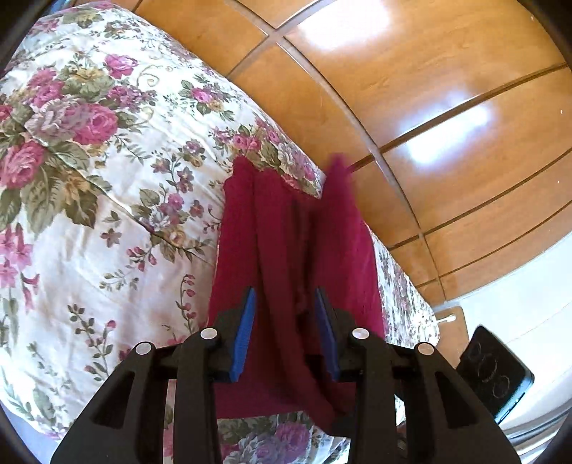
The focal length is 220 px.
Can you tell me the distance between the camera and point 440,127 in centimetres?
40.3

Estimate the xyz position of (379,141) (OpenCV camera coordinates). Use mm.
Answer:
(232, -241, 474)

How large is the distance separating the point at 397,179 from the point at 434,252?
0.426m

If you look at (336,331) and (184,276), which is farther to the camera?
(184,276)

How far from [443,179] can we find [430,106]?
0.234 meters

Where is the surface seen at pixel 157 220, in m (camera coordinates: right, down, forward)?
(-0.102, -0.015, 0.155)

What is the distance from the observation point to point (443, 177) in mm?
507

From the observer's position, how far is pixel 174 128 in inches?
7.92

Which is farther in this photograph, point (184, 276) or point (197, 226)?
point (197, 226)

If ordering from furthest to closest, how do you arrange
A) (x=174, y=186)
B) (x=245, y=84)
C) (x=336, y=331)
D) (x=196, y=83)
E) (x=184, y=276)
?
(x=245, y=84), (x=196, y=83), (x=174, y=186), (x=184, y=276), (x=336, y=331)

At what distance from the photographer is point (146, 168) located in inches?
6.31

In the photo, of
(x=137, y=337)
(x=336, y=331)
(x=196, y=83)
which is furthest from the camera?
(x=196, y=83)

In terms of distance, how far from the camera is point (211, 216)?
205mm

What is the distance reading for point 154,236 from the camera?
0.148 meters

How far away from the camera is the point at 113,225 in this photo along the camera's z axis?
0.121 metres

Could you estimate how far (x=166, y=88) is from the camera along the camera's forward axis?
204 millimetres

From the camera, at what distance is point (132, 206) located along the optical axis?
139 mm

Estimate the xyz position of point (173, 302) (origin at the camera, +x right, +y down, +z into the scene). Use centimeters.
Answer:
(-8.0, 4.6, 13.7)

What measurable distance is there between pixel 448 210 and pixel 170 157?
30.49 inches

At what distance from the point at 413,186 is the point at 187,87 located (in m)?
0.607

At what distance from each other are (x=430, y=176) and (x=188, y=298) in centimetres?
65.0
